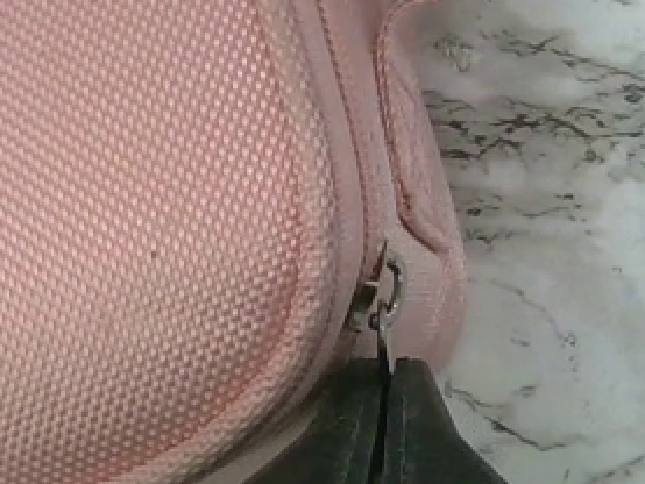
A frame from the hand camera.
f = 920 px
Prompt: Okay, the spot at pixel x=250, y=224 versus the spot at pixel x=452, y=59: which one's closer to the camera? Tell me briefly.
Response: It's the spot at pixel x=250, y=224.

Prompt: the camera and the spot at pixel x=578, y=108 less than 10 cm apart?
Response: nope

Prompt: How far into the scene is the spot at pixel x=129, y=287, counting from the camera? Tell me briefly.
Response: Around 12.1 cm.

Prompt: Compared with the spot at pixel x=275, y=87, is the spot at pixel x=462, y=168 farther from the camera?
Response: yep

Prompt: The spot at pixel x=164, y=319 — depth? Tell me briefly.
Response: It's 12.0 cm away.

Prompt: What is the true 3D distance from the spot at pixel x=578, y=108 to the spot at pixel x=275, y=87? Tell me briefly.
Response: Just about 11.0 cm.

